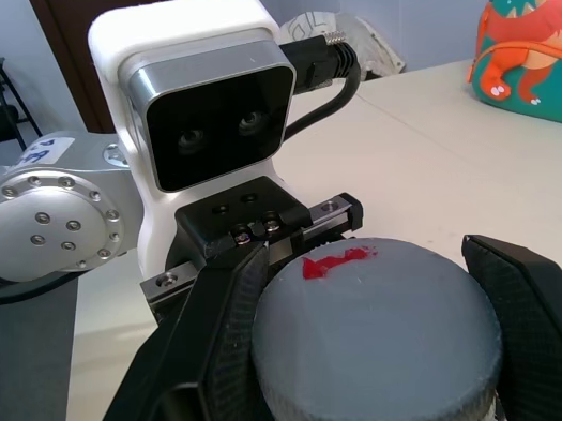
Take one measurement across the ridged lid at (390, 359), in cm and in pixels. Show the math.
Actual size ≈ 4.4 cm
Edges: (254, 359), (500, 359)
Size in the image = 500 − 254 = 246 px
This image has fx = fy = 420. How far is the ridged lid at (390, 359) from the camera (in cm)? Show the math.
Distance = focal length × actual size / size in the image = 420 × 4.4 / 246 = 7.5 cm
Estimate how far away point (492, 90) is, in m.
0.57
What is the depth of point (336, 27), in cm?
112.0
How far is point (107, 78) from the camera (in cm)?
10.8
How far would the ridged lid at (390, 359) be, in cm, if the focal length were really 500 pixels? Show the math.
Distance = focal length × actual size / size in the image = 500 × 4.4 / 246 = 8.9 cm
